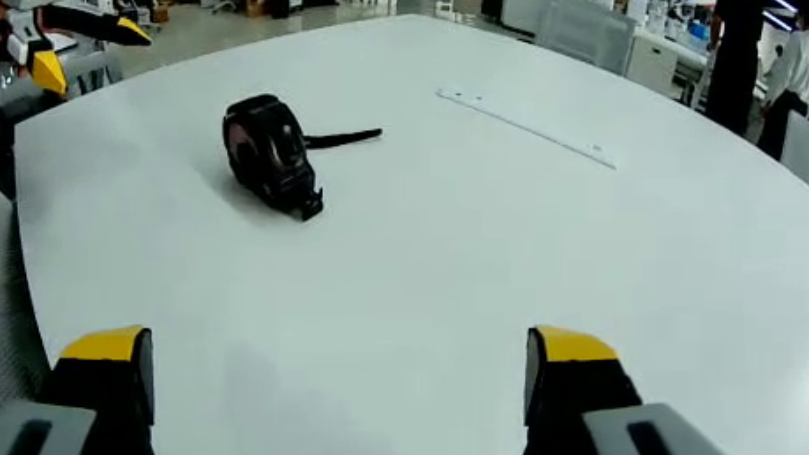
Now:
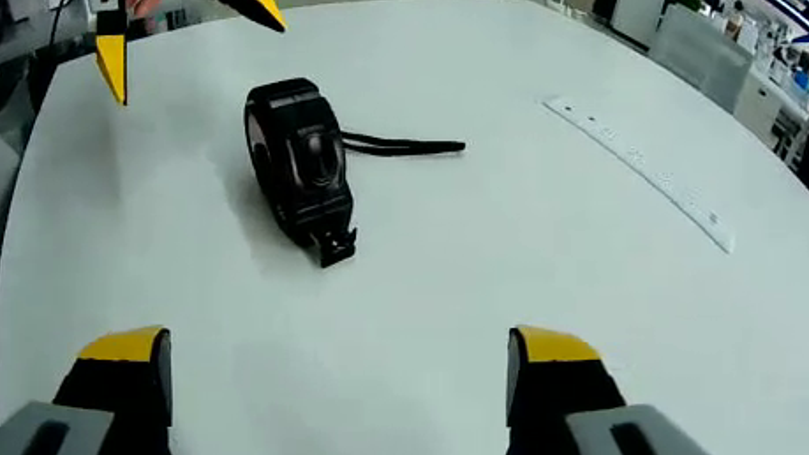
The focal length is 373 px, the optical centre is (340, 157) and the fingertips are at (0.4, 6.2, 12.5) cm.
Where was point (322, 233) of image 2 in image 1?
[297, 198]
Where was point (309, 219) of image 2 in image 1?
[289, 187]
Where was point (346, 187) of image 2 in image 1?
[308, 163]
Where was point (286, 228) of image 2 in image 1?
[270, 199]
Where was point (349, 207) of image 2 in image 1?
[312, 177]
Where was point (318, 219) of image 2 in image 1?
[294, 186]
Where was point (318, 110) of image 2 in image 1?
[283, 111]
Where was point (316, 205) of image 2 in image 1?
[292, 176]
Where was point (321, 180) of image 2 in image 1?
[293, 158]
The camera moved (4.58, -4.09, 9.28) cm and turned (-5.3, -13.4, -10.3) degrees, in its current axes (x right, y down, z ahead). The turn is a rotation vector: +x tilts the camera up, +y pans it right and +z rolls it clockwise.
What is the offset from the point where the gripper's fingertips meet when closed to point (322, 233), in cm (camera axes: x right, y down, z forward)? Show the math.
Match in image 1: (297, 198)
Lens distortion: small
Without the rotation = (297, 198) rotated by (5.3, 13.4, 10.3) degrees = (381, 163)
Shift in y = 163 - 233 = -70 px
Pixels from centre = 163 - 157 = 6 px
Depth = (focal length · move down - pixels from centre · move ahead) / shift = (373 · (-4.09) - 6 · 9.28) / (-70) = (-1525.57 - 55.68) / (-70) = -1581.25 / (-70) = 22.6 cm
Right of the camera = (x - centre x) · depth / focal length = (322 - 340) · 22.6 / 373 = -1.1 cm
Down from the camera = (y - centre y) · depth / focal length = (233 - 157) · 22.6 / 373 = 4.6 cm
From the fingertips = (right, down, depth) - fingertips = (-1.1, 4.6, 22.6) - (0.4, 6.2, 12.5) = (-1.5, -1.6, 10.1) cm
Between the fingers? no
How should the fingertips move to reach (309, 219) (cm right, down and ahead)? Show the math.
Match in image 1: (289, 187)
Lens distortion: small
Without the rotation = (289, 187) rotated by (5.3, 13.4, 10.3) degrees = (375, 151)
Shift in y = 151 - 219 = -68 px
Pixels from centre = 151 - 157 = -6 px
Depth = (focal length · move down - pixels from centre · move ahead) / shift = (373 · (-4.09) - (-6) · 9.28) / (-68) = (-1525.57 - (-55.68)) / (-68) = -1469.89 / (-68) = 21.6 cm
Right of the camera = (x - centre x) · depth / focal length = (309 - 340) · 21.6 / 373 = -1.8 cm
Down from the camera = (y - centre y) · depth / focal length = (219 - 157) · 21.6 / 373 = 3.6 cm
From the fingertips = (right, down, depth) - fingertips = (-1.8, 3.6, 21.6) - (0.4, 6.2, 12.5) = (-2.2, -2.6, 9.1) cm
Between the fingers? no
